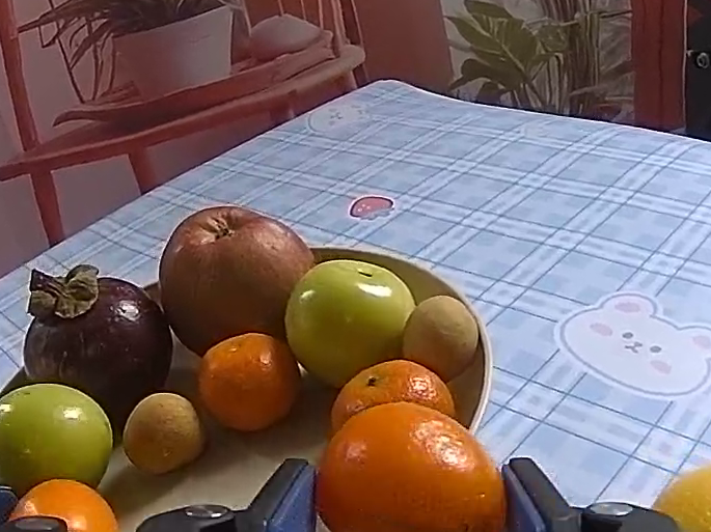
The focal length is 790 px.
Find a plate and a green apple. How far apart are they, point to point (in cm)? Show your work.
Plate: at (238, 464), depth ≈ 26.0 cm
Green apple: at (347, 309), depth ≈ 25.5 cm
Offset across the image ≈ 6.5 cm
Depth offset = 26.0 - 25.5 = 0.5 cm
Straight-line distance = √(offset across the image² + depth offset²) = √(6.5² + 0.5²) = 6.5 cm
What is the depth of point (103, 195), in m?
0.892
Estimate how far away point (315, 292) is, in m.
0.259
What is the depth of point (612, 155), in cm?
43.1
